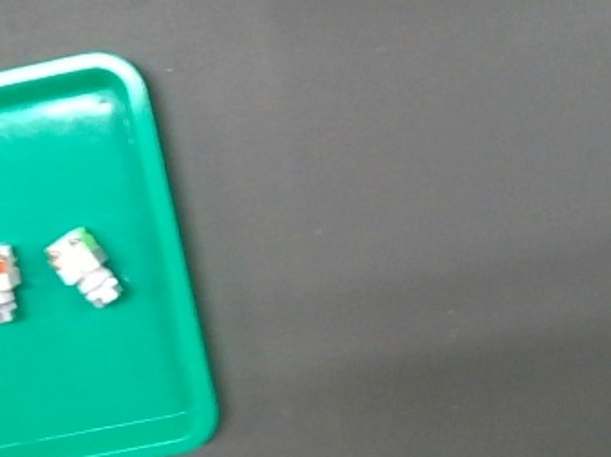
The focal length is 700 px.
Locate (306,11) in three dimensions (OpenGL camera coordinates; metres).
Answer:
(0.000, 0.168, -0.565)

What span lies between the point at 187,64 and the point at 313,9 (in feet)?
0.353

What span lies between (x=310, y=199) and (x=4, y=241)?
0.257 meters

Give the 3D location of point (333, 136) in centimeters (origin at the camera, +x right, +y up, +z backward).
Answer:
(2.2, 7.3, -57.9)

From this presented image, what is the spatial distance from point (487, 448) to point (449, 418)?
0.151 ft

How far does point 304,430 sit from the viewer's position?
60.8 cm

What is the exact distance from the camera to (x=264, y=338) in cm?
59.5

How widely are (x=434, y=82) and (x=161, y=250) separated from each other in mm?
255

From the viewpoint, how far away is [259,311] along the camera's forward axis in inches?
23.29

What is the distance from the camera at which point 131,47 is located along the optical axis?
0.557m

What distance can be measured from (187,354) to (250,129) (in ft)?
0.625

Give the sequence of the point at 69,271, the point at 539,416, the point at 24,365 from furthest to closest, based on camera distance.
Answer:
the point at 539,416
the point at 24,365
the point at 69,271

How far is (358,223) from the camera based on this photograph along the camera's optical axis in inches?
23.19

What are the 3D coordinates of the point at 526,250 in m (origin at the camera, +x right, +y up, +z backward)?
(0.184, -0.019, -0.603)

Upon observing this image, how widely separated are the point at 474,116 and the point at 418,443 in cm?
28.3

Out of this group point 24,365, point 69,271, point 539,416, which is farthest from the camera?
point 539,416

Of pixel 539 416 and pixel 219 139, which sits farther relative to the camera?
pixel 539 416

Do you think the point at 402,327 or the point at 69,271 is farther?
the point at 402,327

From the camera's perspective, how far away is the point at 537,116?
0.590 m

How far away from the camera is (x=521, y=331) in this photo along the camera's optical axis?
2.006ft

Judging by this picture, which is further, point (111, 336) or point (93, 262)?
point (111, 336)

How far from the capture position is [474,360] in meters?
0.611

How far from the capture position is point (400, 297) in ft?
1.966
